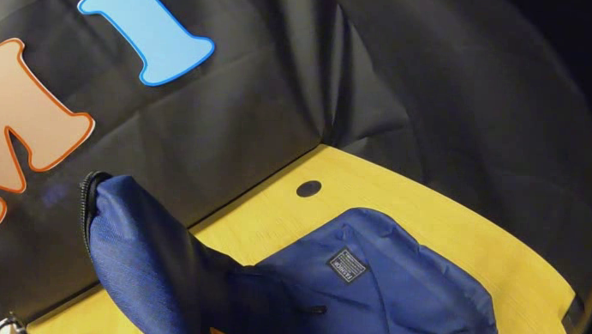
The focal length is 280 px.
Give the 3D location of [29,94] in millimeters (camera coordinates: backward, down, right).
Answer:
(-290, -178, -421)

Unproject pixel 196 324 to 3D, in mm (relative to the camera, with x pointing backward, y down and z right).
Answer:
(-99, 80, -40)

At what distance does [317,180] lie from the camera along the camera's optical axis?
1.867ft

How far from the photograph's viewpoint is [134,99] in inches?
16.14

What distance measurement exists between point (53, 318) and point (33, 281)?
15.5 centimetres

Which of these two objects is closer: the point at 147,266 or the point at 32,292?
the point at 147,266

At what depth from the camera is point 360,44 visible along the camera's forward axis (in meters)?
0.630

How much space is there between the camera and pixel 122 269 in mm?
89

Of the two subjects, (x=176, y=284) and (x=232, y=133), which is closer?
(x=176, y=284)

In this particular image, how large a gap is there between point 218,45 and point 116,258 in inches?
19.82

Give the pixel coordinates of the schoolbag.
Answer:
(372, 313)

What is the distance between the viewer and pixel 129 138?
41.6cm

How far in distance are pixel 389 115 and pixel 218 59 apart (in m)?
0.411

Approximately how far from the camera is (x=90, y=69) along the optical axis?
1.175ft

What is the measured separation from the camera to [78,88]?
13.72 inches

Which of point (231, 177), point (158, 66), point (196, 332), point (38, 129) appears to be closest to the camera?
point (196, 332)

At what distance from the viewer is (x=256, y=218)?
51.9 centimetres

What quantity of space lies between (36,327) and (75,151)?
577mm
